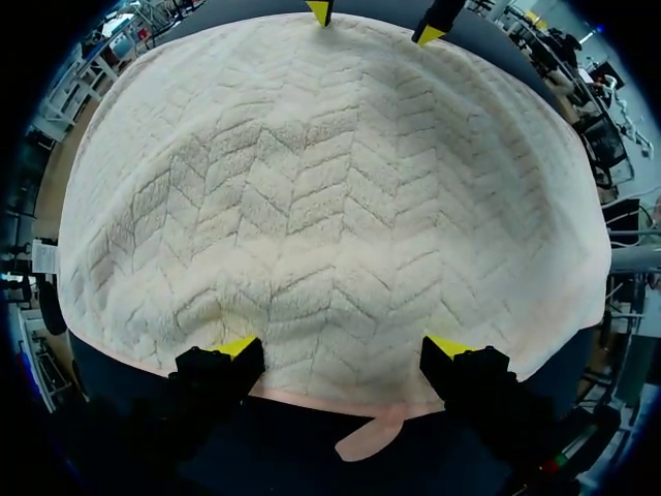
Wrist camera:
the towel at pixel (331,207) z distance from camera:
10 cm.
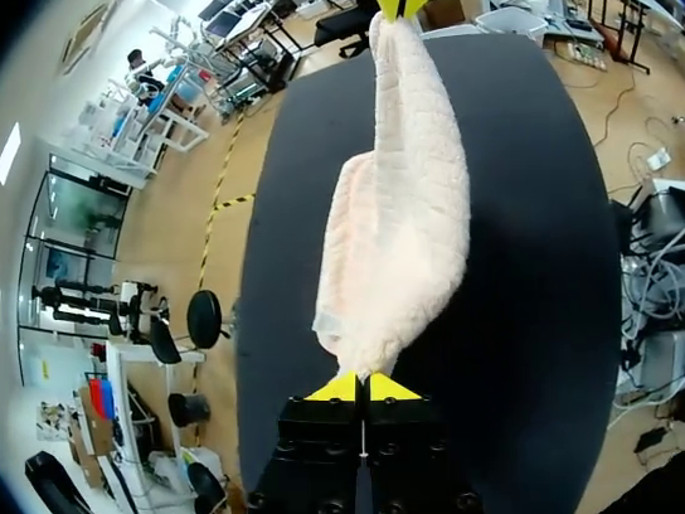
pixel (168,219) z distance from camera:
240 cm.
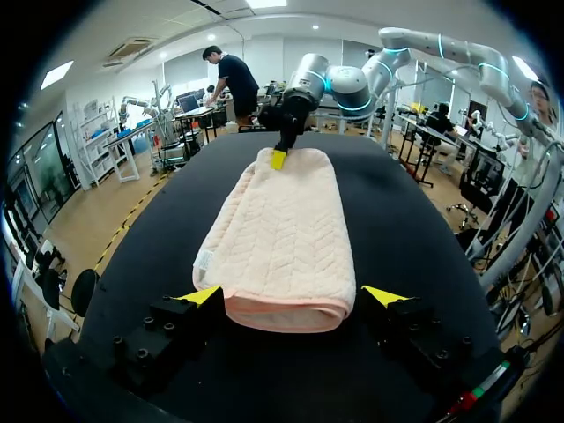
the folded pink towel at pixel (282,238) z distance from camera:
22 cm.
